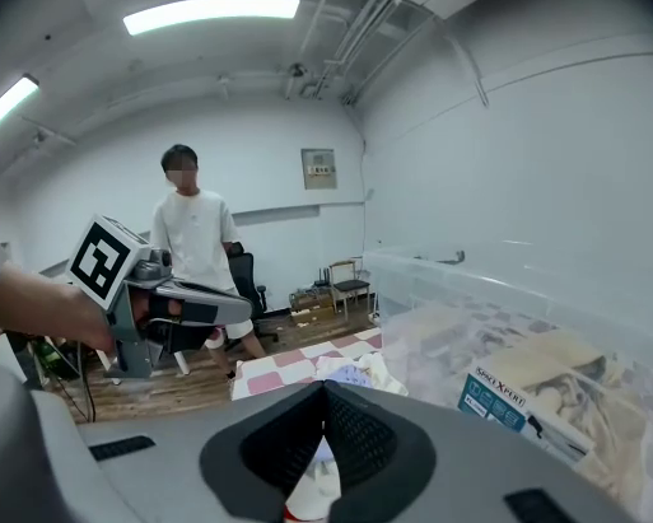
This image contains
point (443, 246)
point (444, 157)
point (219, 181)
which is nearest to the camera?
point (443, 246)

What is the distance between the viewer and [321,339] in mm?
1921

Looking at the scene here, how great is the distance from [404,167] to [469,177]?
0.80m

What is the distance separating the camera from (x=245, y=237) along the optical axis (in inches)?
91.31

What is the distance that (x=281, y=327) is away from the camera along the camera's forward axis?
2218mm

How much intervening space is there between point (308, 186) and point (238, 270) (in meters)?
1.38

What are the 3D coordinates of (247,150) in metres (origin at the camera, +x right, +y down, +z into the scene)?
(-0.955, -1.383, 2.149)

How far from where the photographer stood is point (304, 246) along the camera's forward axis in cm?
258.1

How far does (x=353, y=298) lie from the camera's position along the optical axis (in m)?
2.76

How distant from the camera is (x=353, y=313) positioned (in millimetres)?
2415

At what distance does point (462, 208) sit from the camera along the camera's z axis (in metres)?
1.44

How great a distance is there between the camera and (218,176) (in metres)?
2.08

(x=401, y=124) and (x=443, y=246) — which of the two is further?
(x=401, y=124)

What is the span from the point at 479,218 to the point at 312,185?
6.326ft

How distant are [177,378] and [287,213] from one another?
87.62 inches

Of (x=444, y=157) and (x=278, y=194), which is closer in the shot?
(x=444, y=157)

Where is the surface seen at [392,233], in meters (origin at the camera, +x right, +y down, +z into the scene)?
(0.817, -0.358, 2.322)

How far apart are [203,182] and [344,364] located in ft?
8.35

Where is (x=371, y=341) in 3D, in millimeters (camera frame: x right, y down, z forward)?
(138, 243, 545)

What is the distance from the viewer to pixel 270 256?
2452 mm

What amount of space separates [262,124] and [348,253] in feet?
6.83

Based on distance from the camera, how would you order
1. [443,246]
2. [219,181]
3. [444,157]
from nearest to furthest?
1. [443,246]
2. [444,157]
3. [219,181]

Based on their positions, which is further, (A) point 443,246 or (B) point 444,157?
(B) point 444,157
